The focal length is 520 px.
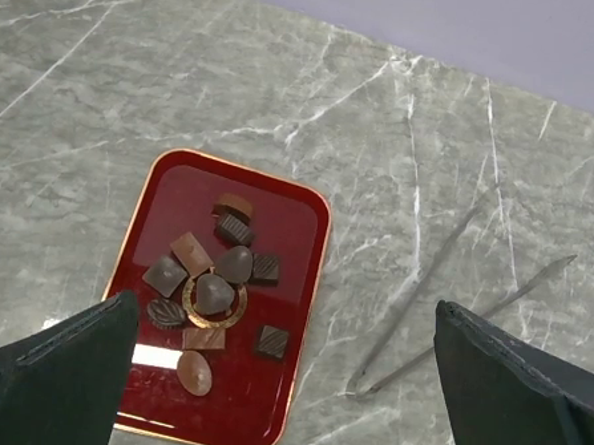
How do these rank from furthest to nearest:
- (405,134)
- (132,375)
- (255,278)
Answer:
1. (405,134)
2. (255,278)
3. (132,375)

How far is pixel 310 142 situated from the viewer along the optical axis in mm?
527

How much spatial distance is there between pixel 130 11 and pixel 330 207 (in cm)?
28.0

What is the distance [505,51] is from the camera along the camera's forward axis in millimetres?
584

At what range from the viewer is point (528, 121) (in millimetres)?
606

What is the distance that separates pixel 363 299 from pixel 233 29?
1.012ft

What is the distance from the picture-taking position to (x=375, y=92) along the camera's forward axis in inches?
22.32

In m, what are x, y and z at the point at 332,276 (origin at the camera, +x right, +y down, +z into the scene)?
(0.034, 0.051, 0.485)

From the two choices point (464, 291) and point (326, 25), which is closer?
point (464, 291)

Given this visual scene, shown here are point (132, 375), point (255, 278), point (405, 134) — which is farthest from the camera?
point (405, 134)

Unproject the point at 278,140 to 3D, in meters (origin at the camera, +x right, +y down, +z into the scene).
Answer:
(-0.018, -0.081, 0.519)

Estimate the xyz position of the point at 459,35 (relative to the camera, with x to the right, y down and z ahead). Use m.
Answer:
(0.179, -0.206, 0.577)

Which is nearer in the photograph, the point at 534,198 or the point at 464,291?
the point at 464,291

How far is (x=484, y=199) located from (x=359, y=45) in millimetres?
218

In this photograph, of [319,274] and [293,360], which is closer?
[293,360]

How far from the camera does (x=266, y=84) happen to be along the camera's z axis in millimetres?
538

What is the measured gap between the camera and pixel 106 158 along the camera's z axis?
1.549 ft

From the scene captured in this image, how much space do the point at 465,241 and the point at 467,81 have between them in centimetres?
19.7

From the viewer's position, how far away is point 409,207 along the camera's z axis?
52.9cm

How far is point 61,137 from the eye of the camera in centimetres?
46.9

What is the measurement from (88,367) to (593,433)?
10.0 centimetres

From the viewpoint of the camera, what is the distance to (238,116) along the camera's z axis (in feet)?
1.700

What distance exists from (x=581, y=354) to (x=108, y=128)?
1.692 feet
